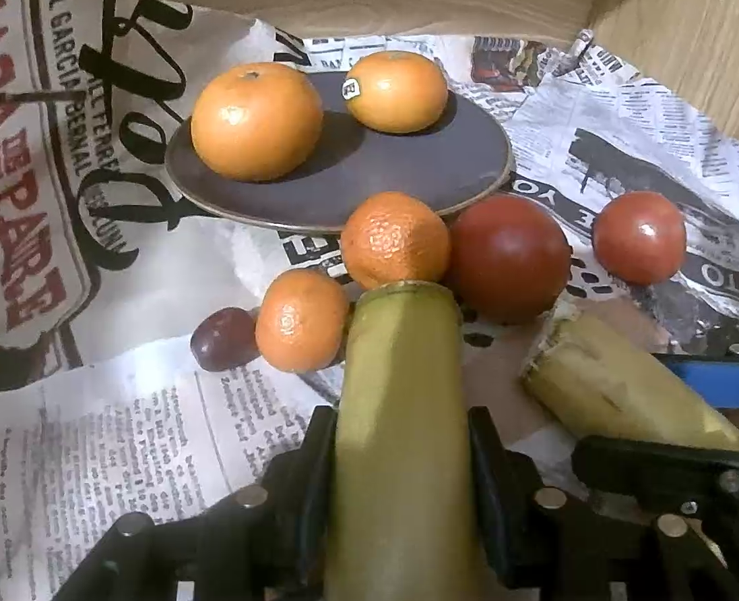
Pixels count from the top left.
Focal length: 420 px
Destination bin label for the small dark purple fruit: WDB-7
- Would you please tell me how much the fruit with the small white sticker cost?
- Can't tell from the photo.
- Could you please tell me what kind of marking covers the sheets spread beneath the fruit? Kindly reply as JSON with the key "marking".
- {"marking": "printed text"}
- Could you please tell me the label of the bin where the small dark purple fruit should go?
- It should go in the bin labelled WDB-7.
- Looking at this photo, what's the depth of the dark purple grape-like fruit at x=223, y=338, in centimetres? Answer in a sentence.
- The dark purple grape-like fruit at x=223, y=338 appears at a camera distance of 13.2 cm.
- Let me know the depth of the dark oval ceramic plate at x=403, y=168. Use centimetres. Answer in a sentence.
- The z-distance from the camera to the dark oval ceramic plate at x=403, y=168 is 21.6 cm.
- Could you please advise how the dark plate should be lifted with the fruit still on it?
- Keep it level and lift slowly.
- What distance separates pixel x=707, y=71 from the camera, in centimetres? Answer in a sentence.
- Relative to the camera, pixel x=707, y=71 sits at a depth of 24.2 cm.
